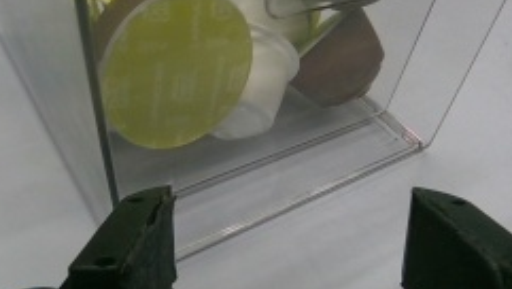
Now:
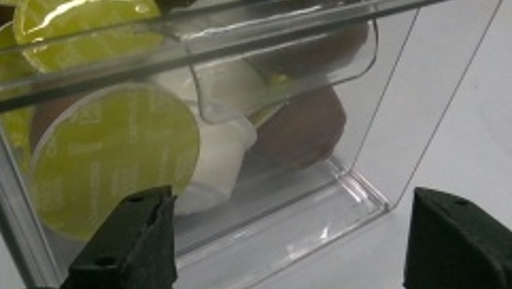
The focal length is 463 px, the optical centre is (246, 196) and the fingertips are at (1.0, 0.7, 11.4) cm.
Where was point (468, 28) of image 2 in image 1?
out of view
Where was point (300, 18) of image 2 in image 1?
out of view
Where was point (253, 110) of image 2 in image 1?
[298, 39]
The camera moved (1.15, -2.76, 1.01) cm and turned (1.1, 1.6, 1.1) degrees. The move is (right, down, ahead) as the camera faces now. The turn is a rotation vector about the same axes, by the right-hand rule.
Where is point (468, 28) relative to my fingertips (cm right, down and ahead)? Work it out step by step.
Same point in image 1: out of view, so can't triangulate
Depth ≈ 15.1 cm
Right of the camera = (x - centre x) × depth / focal length = (468 - 246) × 15.1 / 463 = 7.2 cm
Down from the camera = (y - centre y) × depth / focal length = (28 - 196) × 15.1 / 463 = -5.5 cm
From the fingertips = (right, down, depth) - fingertips = (7.2, -5.5, 15.1) - (1.0, 0.7, 11.4) = (6.2, -6.2, 3.7) cm
Between the fingers? no
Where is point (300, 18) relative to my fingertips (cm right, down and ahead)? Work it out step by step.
Same point in image 1: out of view, so can't triangulate
Depth ≈ 11.0 cm
Right of the camera = (x - centre x) × depth / focal length = (300 - 246) × 11.0 / 463 = 1.3 cm
Down from the camera = (y - centre y) × depth / focal length = (18 - 196) × 11.0 / 463 = -4.2 cm
From the fingertips = (right, down, depth) - fingertips = (1.3, -4.2, 11.0) - (1.0, 0.7, 11.4) = (0.3, -4.9, -0.4) cm
Between the fingers? no
